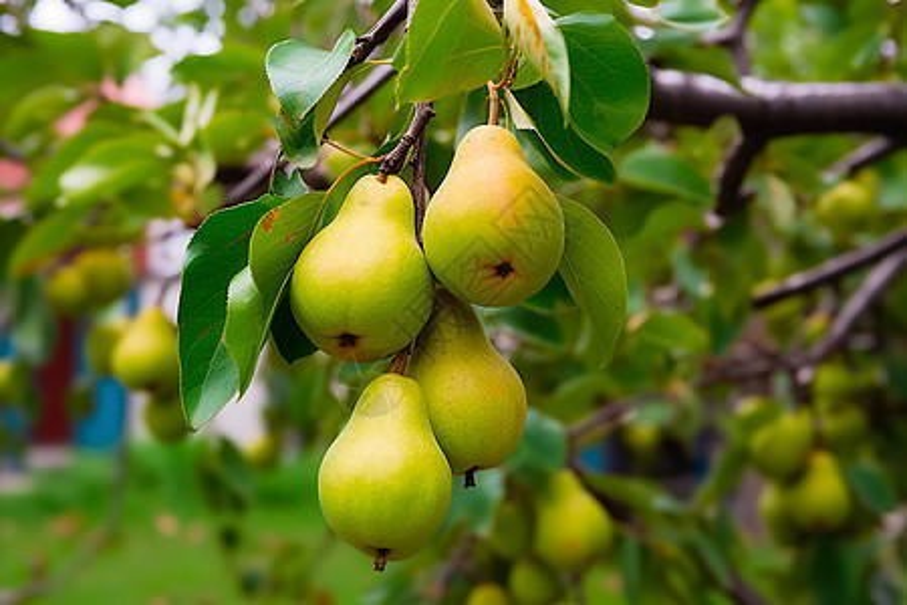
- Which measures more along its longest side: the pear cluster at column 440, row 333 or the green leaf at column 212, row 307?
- The pear cluster.
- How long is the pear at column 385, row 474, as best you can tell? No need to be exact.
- 8 cm.
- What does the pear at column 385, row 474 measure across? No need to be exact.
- 6 cm.
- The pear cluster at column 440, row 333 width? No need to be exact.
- 10 cm.
